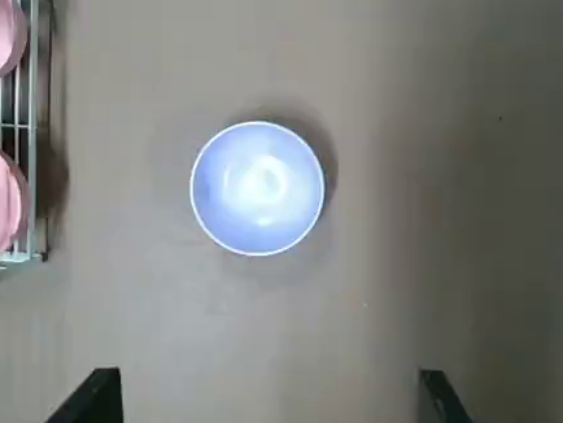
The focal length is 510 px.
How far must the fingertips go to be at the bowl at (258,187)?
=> 40.4 centimetres
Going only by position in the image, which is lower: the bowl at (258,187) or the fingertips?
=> the fingertips
